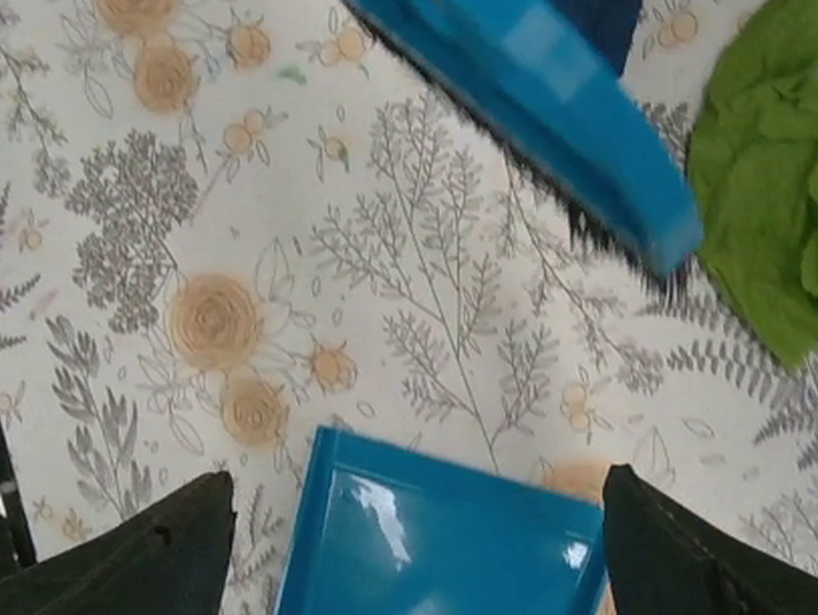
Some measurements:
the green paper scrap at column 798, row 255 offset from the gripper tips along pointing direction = 15 centimeters
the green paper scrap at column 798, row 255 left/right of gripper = right
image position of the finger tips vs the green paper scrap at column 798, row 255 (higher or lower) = lower
